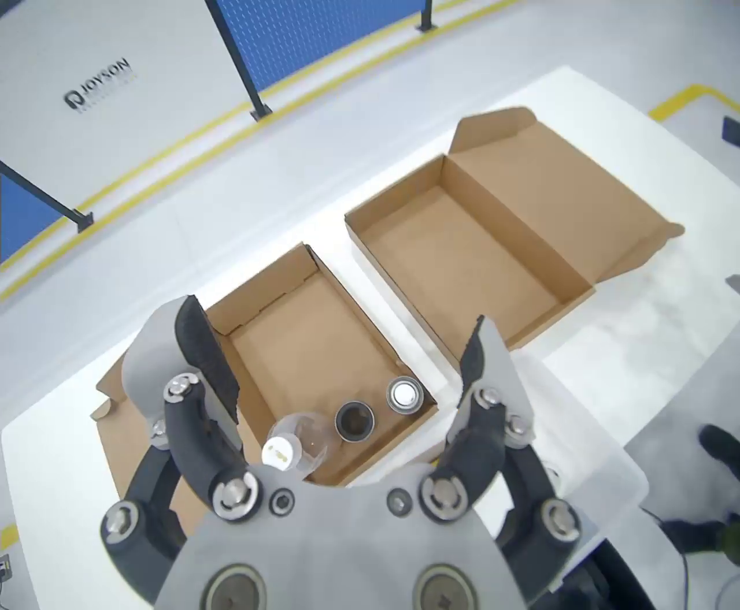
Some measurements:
Guess how far the white cap at (281, 452) is from the lens. (in mm)
=> 242 millimeters
Pick the farther one: the spot at (278, 32) or the small metal can at (404, 395).
=> the spot at (278, 32)
Give the depth of the black cup at (355, 419) relative to the camera. (in mm)
=> 361 millimeters
How far do you reckon the black cup at (355, 419) is from the spot at (278, 32)? (in mm)
=> 2332 millimeters
Along the viewing direction, how far away is the spot at (87, 501)? (in mm)
=> 421 millimeters
